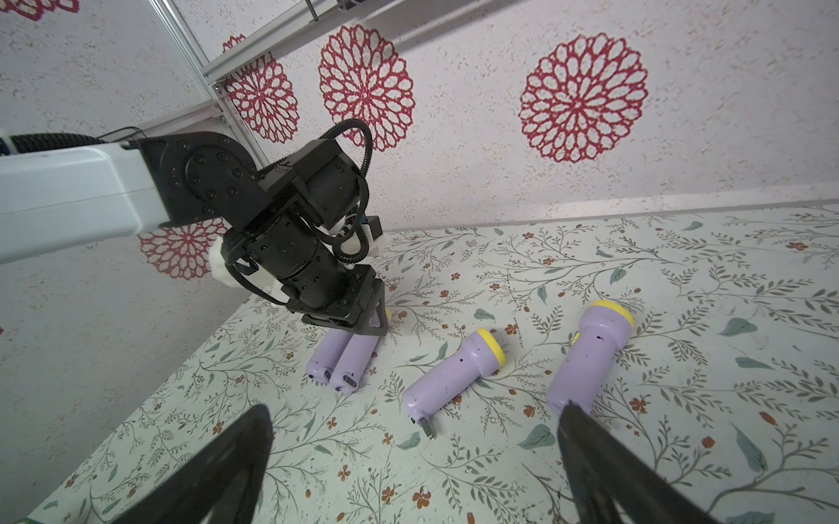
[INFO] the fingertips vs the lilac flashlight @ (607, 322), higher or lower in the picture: Lower.
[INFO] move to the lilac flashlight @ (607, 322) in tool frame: Right: 19.4 centimeters, then down: 10.2 centimeters, then forward: 17.9 centimeters.
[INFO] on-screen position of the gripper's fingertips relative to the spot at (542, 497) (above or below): Above.
